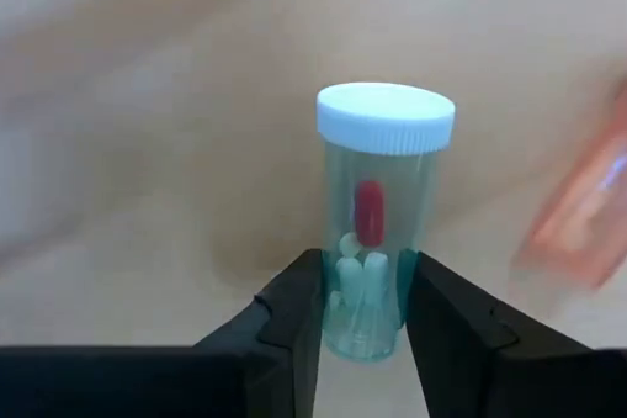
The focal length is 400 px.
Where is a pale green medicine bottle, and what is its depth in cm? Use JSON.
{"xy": [370, 221], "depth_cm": 8.6}
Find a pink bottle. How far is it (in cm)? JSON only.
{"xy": [626, 170], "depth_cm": 13.2}
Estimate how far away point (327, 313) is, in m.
0.097
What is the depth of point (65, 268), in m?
0.114
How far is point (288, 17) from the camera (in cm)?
9.9
